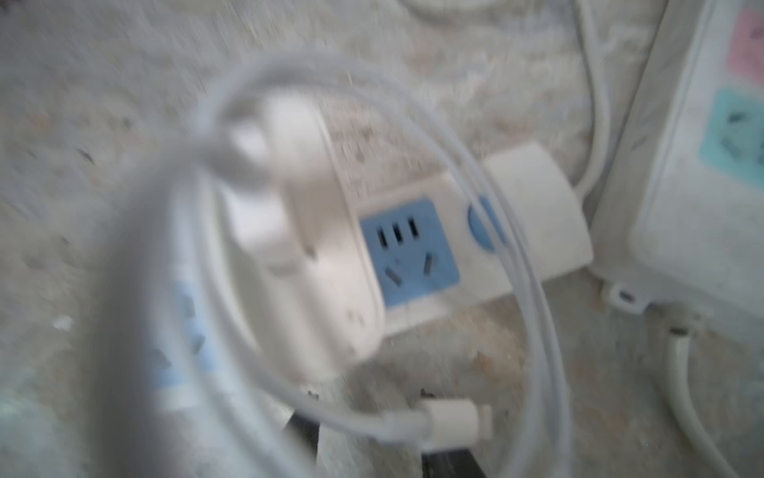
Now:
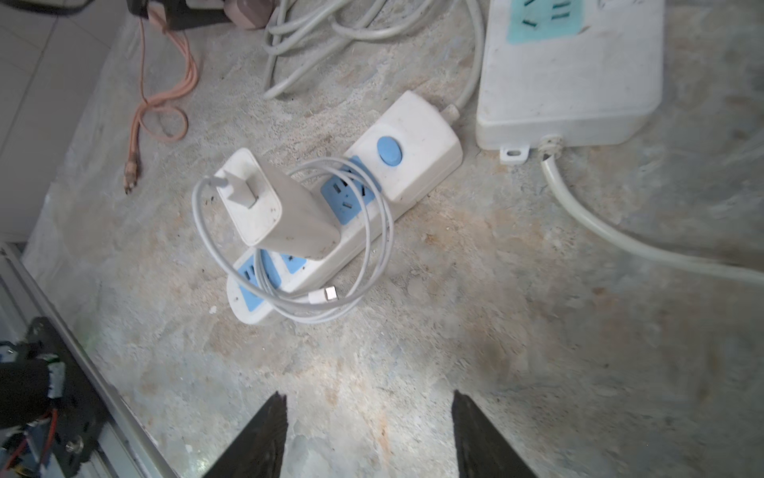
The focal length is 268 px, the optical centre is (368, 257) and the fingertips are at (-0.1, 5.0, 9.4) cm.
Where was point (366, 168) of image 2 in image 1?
[443, 232]
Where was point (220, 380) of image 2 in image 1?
[35, 463]
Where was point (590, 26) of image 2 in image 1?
out of view
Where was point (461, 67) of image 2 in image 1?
[580, 140]
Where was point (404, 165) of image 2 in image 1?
[504, 259]
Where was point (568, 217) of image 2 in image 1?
[665, 412]
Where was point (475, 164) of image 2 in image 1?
[567, 281]
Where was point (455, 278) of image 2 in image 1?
[502, 436]
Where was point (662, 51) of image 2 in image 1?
out of view
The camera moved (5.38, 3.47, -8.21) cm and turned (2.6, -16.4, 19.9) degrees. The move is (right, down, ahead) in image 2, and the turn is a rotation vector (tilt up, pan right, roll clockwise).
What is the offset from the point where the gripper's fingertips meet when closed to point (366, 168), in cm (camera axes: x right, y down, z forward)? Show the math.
Same point in image 1: (443, 232)
Lens distortion: small
Without the rotation = (443, 232) rotated by (-2.6, 16.4, -19.9) degrees = (520, 200)
Shift in x = 520 - 366 = 154 px
Pixels from centre = 520 - 368 = 152 px
Depth = (focal length * move right - pixels from centre * move ahead) / shift = (268 * 5.38 - 152 * (-8.21)) / 154 = (1441.84 - (-1247.92)) / 154 = 2689.76 / 154 = 17.5 cm
Right of the camera: about -0.1 cm
Down from the camera: about -5.4 cm
From the fingertips = (right, down, depth) - fingertips = (-0.1, -5.4, 17.5) - (-0.1, 5.0, 9.4) = (0.0, -10.4, 8.1) cm
If I closed now, would that point be between the fingertips? no
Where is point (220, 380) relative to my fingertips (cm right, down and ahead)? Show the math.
Same point in image 1: (35, 463)
Lens distortion: small
Without the rotation = (35, 463) rotated by (-2.6, 16.4, -19.9) degrees = (240, 508)
Shift in y = 508 - 380 = 128 px
Pixels from centre = 508 - 257 = 251 px
Depth = (focal length * move down - pixels from centre * move ahead) / shift = (268 * 3.47 - 251 * (-8.21)) / 128 = (929.96 - (-2060.71)) / 128 = 2990.67 / 128 = 23.4 cm
Right of the camera: about -12.9 cm
Down from the camera: about 9.9 cm
From the fingertips = (right, down, depth) - fingertips = (-12.9, 9.9, 23.4) - (-0.1, 5.0, 9.4) = (-12.8, 4.9, 14.0) cm
If I closed now, would that point be between the fingertips? no
